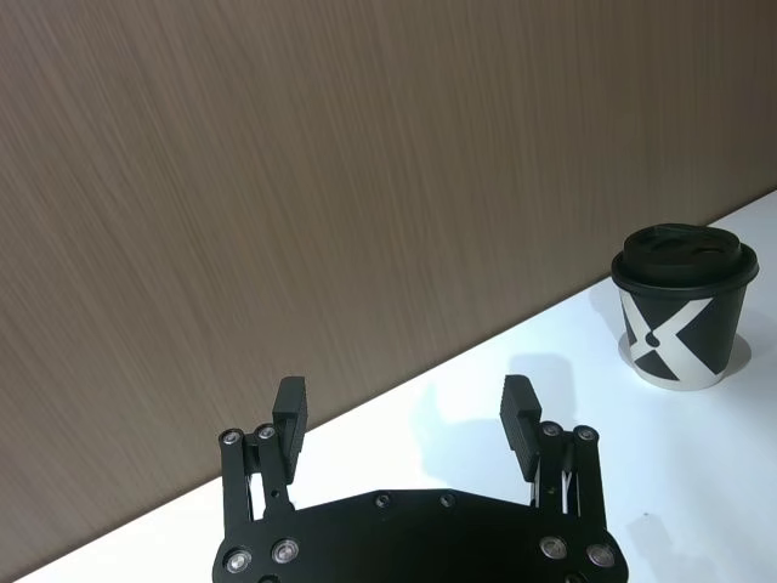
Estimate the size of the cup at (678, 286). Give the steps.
True size: about 12.1 cm
Edges: (647, 381), (698, 227)
Apparent size = sqrt((698 - 647)^2 + (381 - 227)^2) = 162 px
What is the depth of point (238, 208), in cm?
35.2
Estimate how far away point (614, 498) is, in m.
0.298
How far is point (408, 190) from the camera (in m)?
0.408
